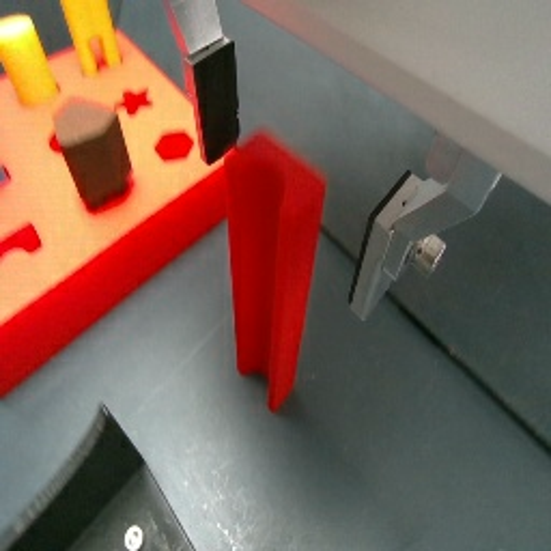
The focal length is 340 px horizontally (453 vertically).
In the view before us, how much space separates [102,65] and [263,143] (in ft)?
1.008

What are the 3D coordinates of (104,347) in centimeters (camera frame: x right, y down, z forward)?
(-13.0, 4.3, 26.4)

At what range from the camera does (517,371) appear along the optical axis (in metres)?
0.239

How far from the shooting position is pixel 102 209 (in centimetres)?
26.1

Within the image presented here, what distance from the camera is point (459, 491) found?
22.3 centimetres

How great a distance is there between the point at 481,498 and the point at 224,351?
193mm

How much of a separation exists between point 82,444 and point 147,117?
234 mm

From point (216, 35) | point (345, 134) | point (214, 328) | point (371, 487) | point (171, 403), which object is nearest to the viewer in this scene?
point (216, 35)

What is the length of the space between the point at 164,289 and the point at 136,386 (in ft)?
0.220

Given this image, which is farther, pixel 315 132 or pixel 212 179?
pixel 315 132

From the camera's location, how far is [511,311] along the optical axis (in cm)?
24.1

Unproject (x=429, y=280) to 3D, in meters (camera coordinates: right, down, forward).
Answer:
(0.129, 0.003, 0.269)

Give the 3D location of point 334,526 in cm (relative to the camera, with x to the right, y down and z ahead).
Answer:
(4.2, 12.0, 21.2)

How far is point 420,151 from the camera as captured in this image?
272mm

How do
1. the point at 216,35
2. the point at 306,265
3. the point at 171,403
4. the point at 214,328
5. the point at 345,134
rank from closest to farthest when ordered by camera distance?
the point at 216,35, the point at 306,265, the point at 171,403, the point at 214,328, the point at 345,134

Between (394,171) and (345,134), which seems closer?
(394,171)

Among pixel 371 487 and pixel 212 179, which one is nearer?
pixel 371 487

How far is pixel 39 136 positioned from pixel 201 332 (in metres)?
0.202

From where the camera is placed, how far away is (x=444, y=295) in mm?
264

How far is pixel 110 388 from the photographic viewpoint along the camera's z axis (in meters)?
0.248

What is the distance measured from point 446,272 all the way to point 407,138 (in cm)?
8.8

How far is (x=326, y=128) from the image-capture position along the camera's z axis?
0.315 m

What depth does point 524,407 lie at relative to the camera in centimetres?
23.7
